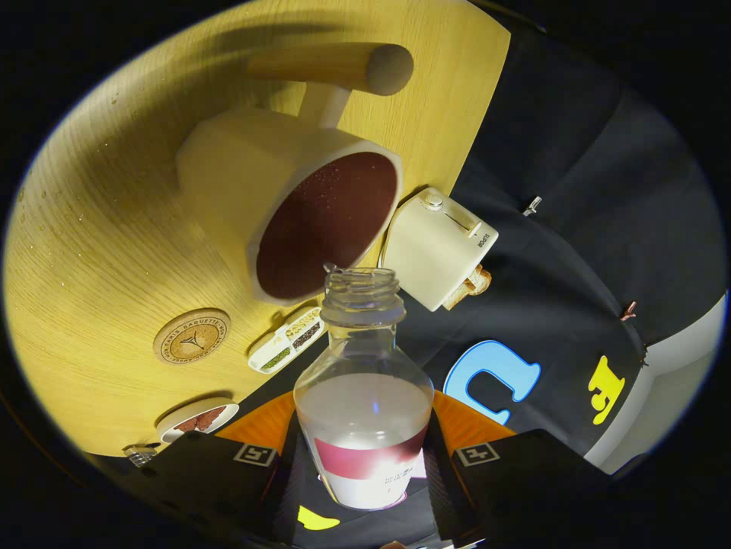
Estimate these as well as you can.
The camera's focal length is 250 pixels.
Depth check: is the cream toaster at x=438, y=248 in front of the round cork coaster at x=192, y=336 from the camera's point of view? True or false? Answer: false
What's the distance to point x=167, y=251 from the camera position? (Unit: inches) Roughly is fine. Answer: 6
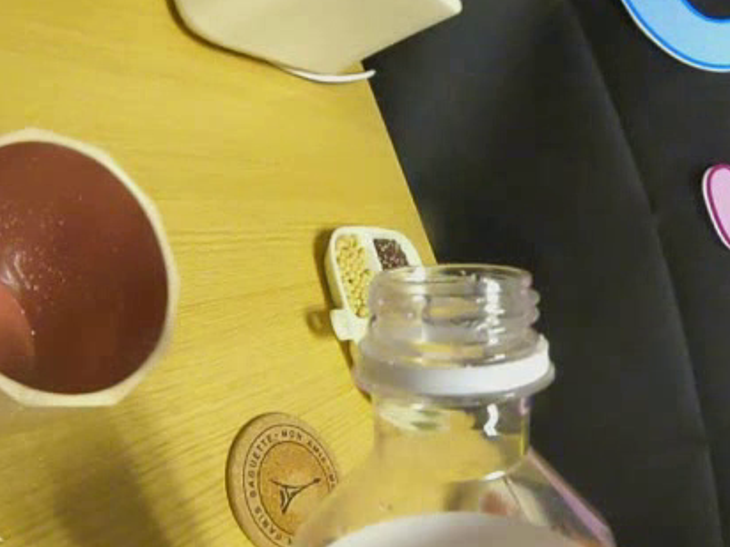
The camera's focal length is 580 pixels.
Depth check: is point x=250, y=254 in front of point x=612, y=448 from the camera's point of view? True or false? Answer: true
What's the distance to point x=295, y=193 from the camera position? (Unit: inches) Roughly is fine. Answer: 18
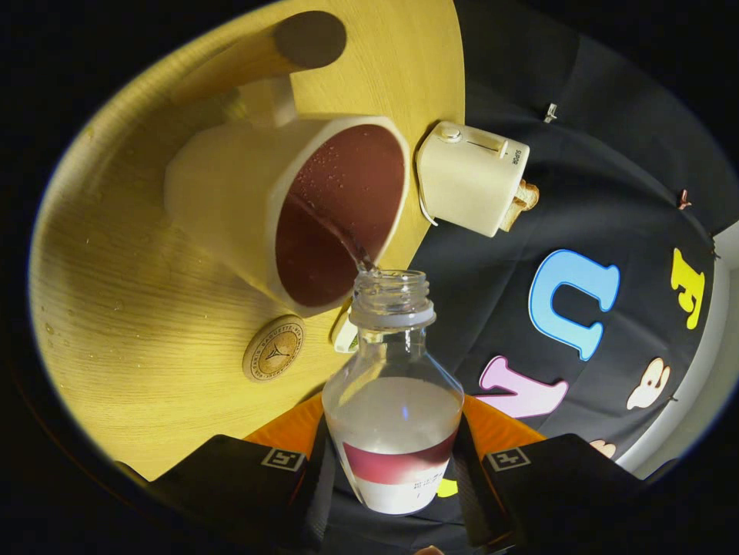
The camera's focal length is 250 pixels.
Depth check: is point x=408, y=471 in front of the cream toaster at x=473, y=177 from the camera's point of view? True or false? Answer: true
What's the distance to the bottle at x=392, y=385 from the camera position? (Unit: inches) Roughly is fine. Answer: 3
